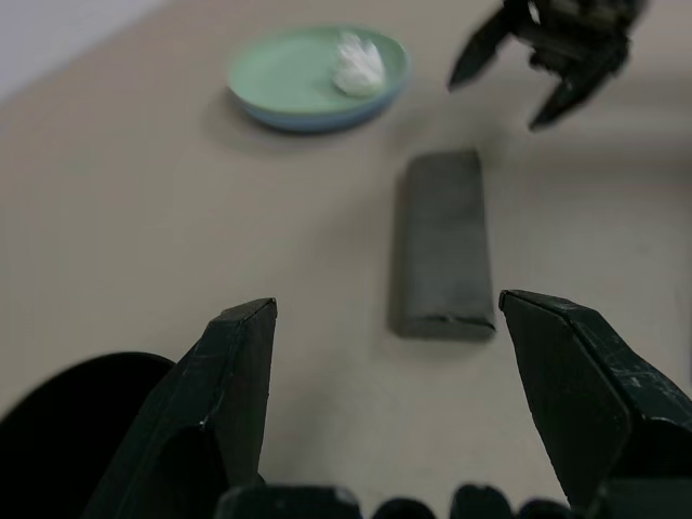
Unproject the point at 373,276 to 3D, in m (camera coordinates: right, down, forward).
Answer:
(0.019, 0.010, 0.297)

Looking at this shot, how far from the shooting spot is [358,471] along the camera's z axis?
223mm

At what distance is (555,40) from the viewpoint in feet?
0.906

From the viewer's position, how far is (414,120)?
0.394 metres

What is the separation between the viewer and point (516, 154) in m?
0.349

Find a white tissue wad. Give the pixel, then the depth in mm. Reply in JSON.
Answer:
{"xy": [357, 65], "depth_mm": 416}

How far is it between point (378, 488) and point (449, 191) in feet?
0.652

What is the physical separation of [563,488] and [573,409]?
16mm

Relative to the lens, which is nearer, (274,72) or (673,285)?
(673,285)

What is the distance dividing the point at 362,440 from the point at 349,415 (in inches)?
0.61

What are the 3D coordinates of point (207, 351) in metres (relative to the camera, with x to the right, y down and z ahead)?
(-0.023, 0.015, 0.071)

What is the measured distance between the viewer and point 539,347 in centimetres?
8.7

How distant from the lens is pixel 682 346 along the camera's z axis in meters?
0.242

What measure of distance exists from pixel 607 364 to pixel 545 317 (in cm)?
1.9

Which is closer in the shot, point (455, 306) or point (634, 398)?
point (634, 398)

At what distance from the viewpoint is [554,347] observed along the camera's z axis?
8.0cm

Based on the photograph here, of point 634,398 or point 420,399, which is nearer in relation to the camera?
point 634,398

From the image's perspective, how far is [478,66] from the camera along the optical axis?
12.43 inches
